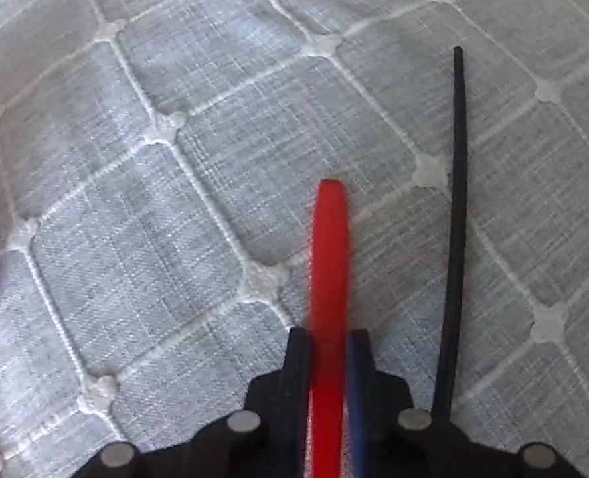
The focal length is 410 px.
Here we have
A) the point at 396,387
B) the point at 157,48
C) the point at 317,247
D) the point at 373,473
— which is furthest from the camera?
the point at 157,48

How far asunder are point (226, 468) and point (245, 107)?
12.5cm

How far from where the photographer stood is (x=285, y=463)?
72 millimetres

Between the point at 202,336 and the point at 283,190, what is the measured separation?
57mm

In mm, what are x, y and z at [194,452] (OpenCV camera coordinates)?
(-20, 41, 70)

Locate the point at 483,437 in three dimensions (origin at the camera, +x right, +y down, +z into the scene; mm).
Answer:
(62, 67, 114)

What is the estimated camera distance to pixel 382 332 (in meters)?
0.13

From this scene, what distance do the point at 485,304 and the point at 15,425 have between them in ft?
0.60

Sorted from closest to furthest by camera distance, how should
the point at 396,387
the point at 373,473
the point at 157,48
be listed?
the point at 373,473, the point at 396,387, the point at 157,48

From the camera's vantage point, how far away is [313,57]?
0.511ft

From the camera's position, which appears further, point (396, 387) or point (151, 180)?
point (151, 180)

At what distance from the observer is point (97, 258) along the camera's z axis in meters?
0.14

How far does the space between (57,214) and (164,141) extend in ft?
0.17

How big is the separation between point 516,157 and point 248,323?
0.12m

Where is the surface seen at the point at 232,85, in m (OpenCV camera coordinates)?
(-0.025, -0.061, 0.153)

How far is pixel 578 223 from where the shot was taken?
0.13m

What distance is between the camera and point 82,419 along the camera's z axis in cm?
12.2

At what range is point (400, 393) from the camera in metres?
0.09

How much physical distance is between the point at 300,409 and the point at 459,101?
12.9 centimetres

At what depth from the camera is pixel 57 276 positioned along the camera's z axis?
13.5cm

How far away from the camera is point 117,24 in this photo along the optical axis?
0.16 m

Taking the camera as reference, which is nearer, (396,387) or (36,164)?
(396,387)

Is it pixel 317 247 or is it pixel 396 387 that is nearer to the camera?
pixel 396 387
